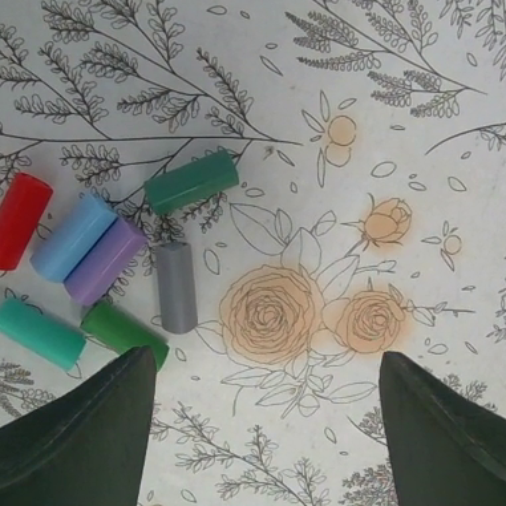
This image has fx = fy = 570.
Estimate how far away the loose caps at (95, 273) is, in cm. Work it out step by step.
Real size ≈ 3.2 cm
Edge pixels: (73, 300), (135, 228)
Size in the image = √((135 − 73)² + (300 − 228)²) = 95 px
Distance from the camera = focal length × real size / size in the image = 570 × 3.2 / 95 = 19.2 cm
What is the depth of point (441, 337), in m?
0.235
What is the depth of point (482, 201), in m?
0.222
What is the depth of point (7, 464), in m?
0.077
